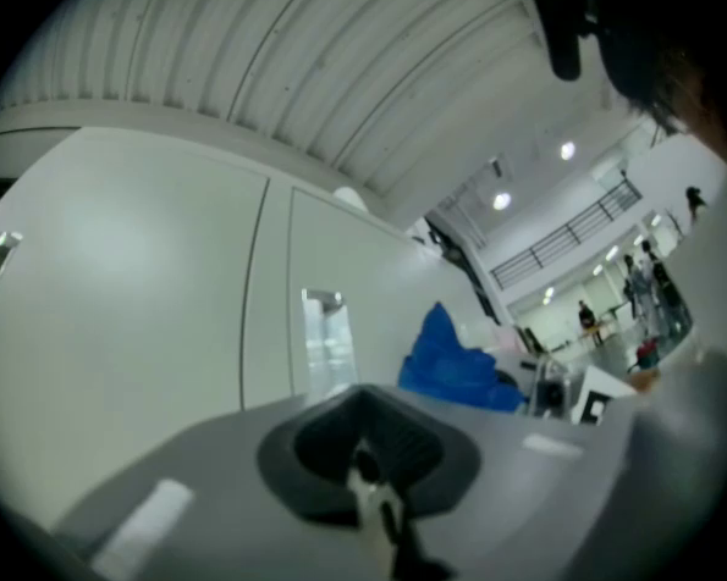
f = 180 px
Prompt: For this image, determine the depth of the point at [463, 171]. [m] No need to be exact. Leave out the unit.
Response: 1.03

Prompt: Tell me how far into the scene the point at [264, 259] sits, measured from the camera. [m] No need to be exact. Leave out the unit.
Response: 0.14

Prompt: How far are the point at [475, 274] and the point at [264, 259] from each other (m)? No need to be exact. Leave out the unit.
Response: 5.57

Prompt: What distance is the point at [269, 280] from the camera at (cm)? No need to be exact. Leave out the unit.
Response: 13

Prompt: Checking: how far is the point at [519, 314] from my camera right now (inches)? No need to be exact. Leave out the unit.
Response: 180

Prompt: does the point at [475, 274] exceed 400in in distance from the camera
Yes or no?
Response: No.

